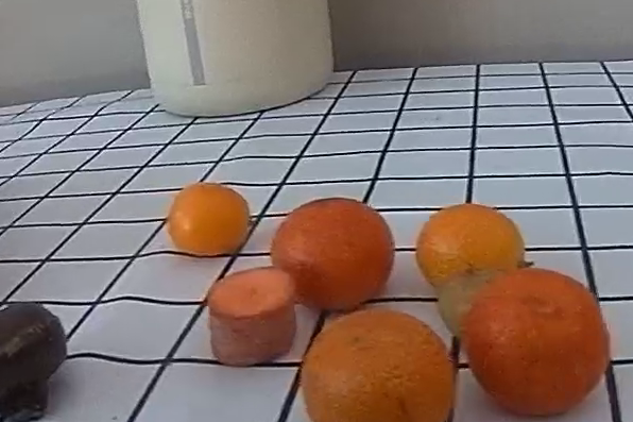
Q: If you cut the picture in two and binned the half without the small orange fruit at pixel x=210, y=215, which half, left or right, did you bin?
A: Right.
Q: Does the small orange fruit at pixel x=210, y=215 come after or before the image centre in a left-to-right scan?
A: Before.
